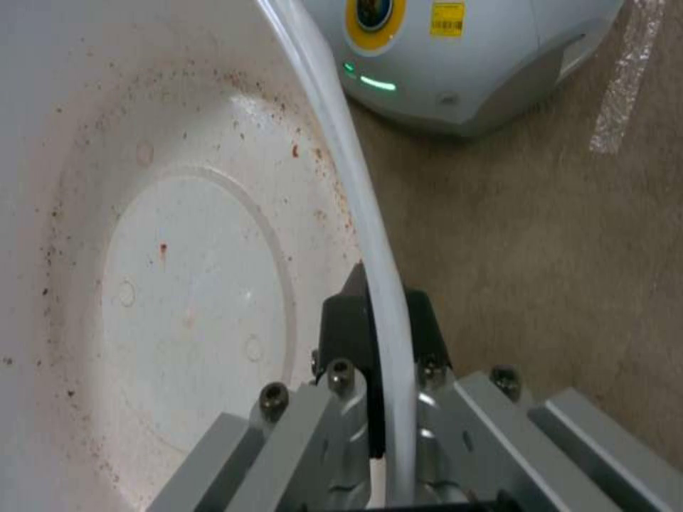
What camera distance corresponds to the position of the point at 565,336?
1.982 ft

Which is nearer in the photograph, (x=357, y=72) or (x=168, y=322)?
(x=168, y=322)

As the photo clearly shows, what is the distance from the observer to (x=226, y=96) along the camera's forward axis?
0.16 m

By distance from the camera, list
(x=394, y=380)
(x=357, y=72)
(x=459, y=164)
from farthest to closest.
(x=459, y=164)
(x=357, y=72)
(x=394, y=380)

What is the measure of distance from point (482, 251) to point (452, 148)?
6.20 inches

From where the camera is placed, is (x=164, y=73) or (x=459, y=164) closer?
(x=164, y=73)

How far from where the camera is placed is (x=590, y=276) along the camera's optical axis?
1.934 ft

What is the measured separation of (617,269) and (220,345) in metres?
0.66

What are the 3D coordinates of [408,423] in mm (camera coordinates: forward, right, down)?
(90, 17, 32)

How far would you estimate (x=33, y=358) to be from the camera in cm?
17.1

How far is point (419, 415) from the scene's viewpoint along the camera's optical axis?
0.09 m

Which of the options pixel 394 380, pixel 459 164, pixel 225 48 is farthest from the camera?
pixel 459 164

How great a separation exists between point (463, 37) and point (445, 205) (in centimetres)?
28.2

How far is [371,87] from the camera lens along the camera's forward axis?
52.9cm

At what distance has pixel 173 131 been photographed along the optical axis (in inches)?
6.72

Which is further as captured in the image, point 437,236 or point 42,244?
point 437,236

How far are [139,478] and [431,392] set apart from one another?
0.17 m

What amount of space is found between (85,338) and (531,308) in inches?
25.67

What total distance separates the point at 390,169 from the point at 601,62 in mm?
379

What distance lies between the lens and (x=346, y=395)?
0.09m

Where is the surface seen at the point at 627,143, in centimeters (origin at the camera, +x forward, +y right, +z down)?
(56.8, 46.6, -14.0)

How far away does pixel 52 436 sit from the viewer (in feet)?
0.56

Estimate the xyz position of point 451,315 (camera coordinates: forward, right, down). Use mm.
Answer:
(684, 213, 87)
